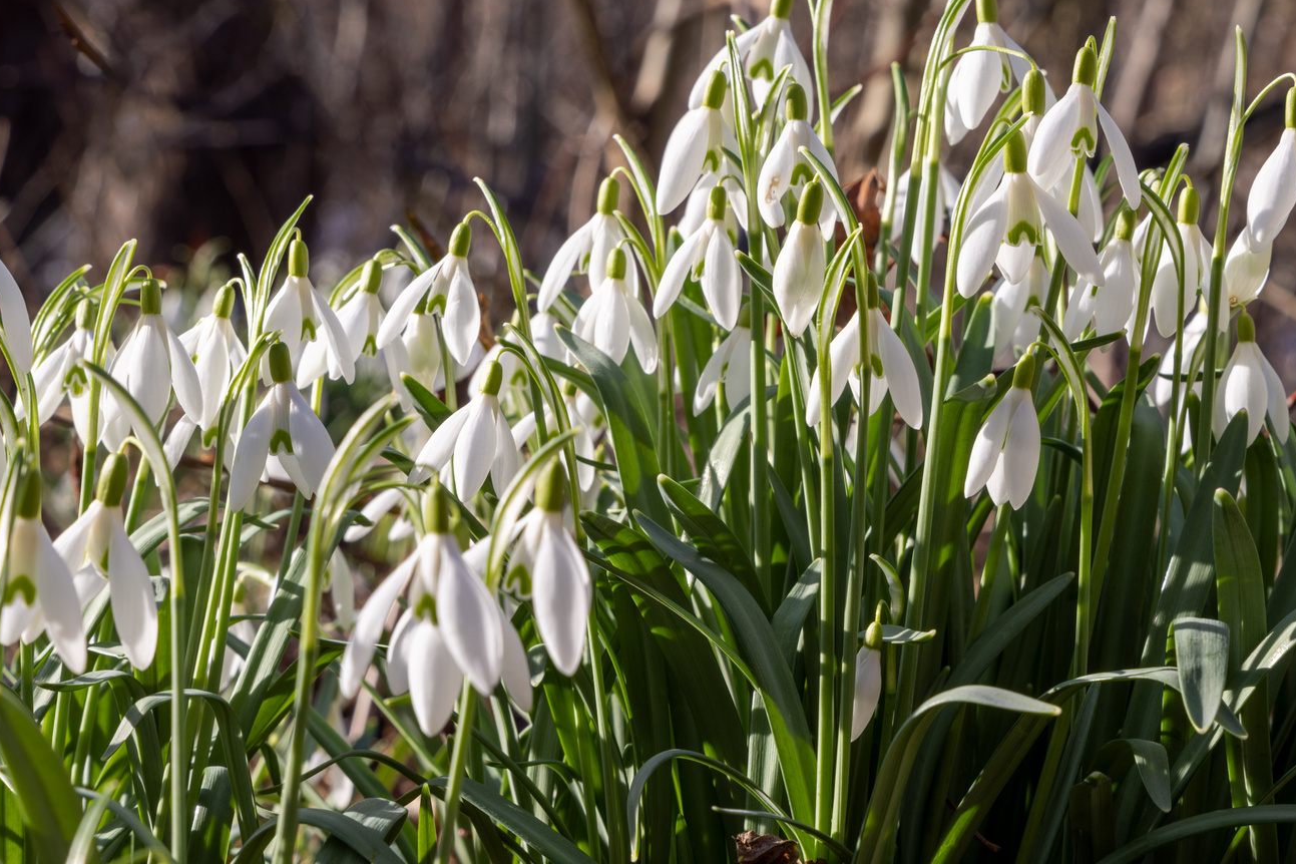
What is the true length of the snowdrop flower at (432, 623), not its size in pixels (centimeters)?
3.0
